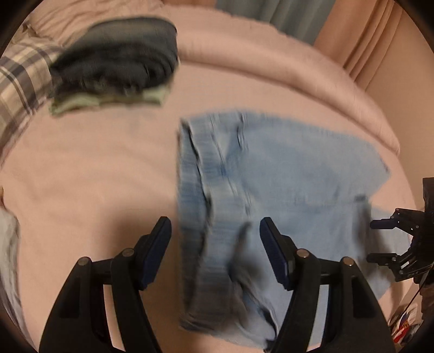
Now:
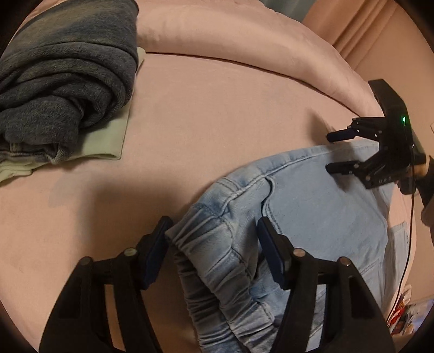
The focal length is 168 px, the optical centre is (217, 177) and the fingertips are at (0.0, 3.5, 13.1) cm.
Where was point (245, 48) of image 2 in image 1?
[245, 61]
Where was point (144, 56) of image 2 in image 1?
[179, 62]
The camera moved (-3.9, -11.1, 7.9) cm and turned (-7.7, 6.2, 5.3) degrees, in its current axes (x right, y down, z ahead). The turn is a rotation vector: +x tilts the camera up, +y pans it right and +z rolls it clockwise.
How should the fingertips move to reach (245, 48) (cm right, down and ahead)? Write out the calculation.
Match in image 1: (245, 61)
Lens distortion: too large to triangulate
Depth by eye ≈ 20.4 cm
Right of the camera ≈ 4.5 cm
Down from the camera ≈ -20.4 cm
From the fingertips = (right, down, depth) - fingertips = (4.5, -20.4, 20.4) - (0.0, 3.5, 13.1) = (4.5, -23.9, 7.3) cm
Between the fingers? no
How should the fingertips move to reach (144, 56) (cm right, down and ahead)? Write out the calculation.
Match in image 1: (179, 62)
Lens distortion: too large to triangulate
Depth by eye ≈ 16.5 cm
Right of the camera ≈ -9.7 cm
Down from the camera ≈ -16.1 cm
From the fingertips = (right, down, depth) - fingertips = (-9.7, -16.1, 16.5) - (0.0, 3.5, 13.1) = (-9.7, -19.6, 3.4) cm
Between the fingers? no
